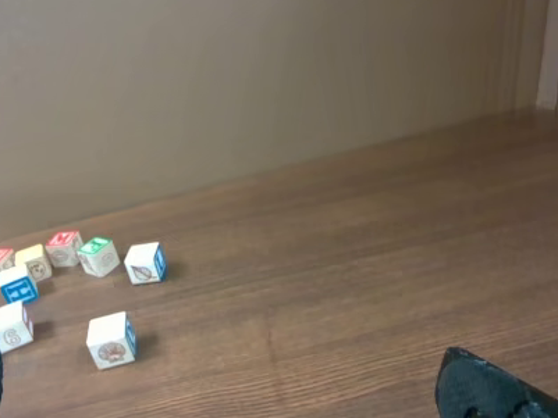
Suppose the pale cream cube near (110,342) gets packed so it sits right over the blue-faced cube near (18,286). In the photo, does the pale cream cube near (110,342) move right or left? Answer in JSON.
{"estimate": "left"}

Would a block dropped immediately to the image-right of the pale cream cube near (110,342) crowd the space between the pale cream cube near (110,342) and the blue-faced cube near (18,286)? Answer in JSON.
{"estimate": "no"}

